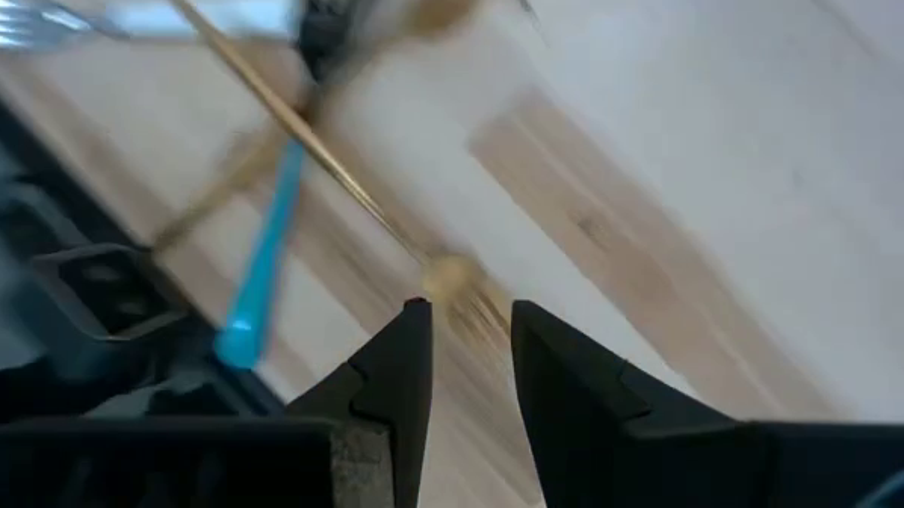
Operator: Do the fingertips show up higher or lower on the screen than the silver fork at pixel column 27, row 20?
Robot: lower
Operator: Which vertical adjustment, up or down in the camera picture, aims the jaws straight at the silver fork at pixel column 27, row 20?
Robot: up
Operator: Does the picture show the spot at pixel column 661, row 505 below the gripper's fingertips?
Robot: yes
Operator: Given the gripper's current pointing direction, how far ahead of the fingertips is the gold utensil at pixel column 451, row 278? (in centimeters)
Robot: 9.2 cm
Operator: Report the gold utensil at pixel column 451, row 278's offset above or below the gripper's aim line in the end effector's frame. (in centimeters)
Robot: down: 3.3 cm
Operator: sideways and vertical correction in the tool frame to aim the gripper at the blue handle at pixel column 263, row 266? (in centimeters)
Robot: left: 8.3 cm, down: 3.1 cm
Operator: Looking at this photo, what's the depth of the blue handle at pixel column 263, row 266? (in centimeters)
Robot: 21.3 cm
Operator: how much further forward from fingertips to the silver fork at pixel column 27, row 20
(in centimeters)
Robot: 14.5 cm
